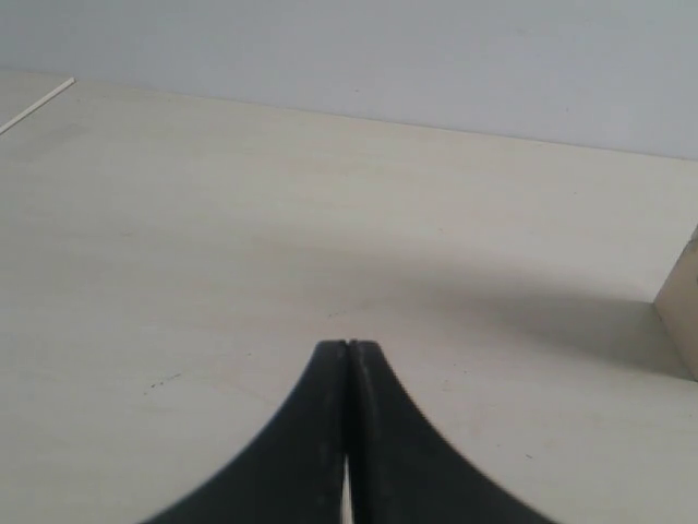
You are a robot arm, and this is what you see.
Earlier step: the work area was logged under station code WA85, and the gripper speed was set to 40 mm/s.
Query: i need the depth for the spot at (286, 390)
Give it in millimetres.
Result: 319 mm.
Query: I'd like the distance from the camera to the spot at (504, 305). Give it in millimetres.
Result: 404 mm.
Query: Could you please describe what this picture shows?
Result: A mostly bare, pale tabletop with a few dark marks is seen from above a dark gripper, with part of a tan, box-like object at the right edge and a thin whitish strip at the upper left.
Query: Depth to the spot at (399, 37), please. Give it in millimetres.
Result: 603 mm.
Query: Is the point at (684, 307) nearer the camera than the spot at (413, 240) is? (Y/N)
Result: Y.
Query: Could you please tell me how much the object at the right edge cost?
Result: Sorry, the photo can't show its price.
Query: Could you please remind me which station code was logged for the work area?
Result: The station code logged was WA85.
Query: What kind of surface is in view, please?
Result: It is a pale, light-beige flat surface with a few small marks and scuffs.
